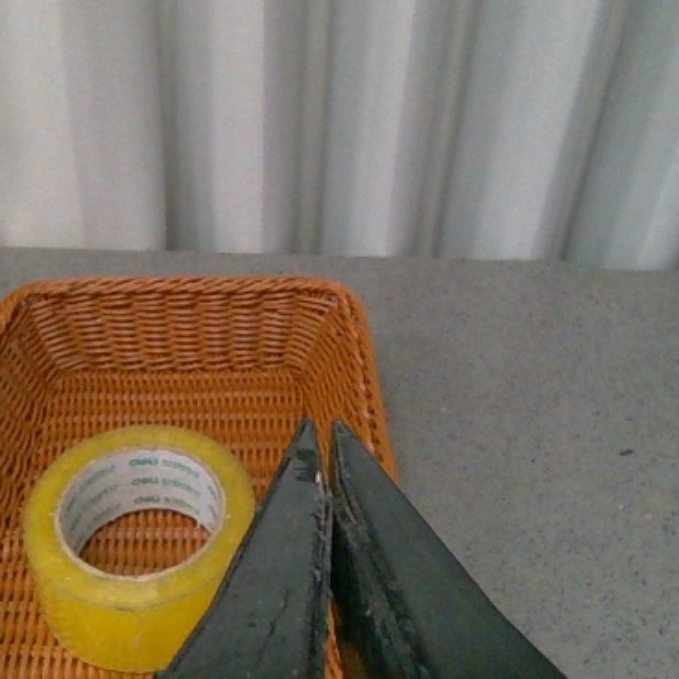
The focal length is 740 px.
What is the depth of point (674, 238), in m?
0.658
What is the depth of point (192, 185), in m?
0.680
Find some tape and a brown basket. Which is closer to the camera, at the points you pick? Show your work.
Tape: at (120, 622), depth ≈ 31.2 cm
Brown basket: at (76, 360), depth ≈ 51.7 cm
Compare the depths: 31.2 < 51.7
Answer: tape
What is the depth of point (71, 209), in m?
0.673
